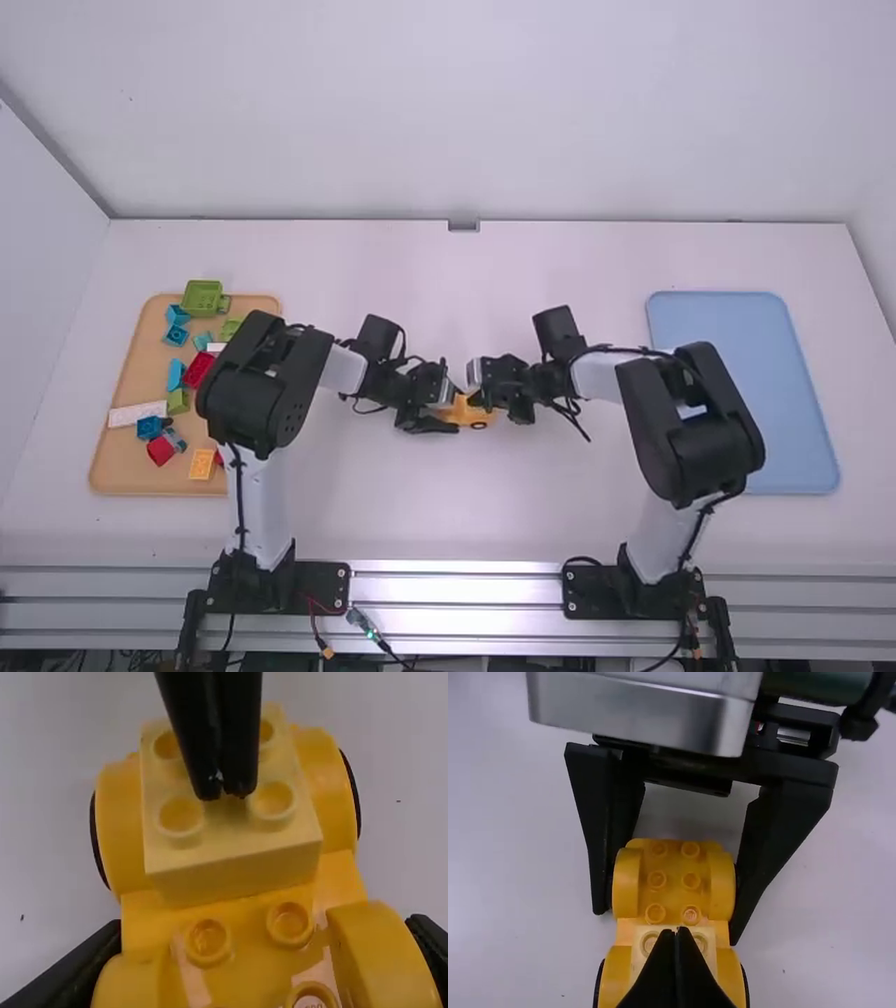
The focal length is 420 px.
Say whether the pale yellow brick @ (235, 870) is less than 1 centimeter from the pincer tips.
no
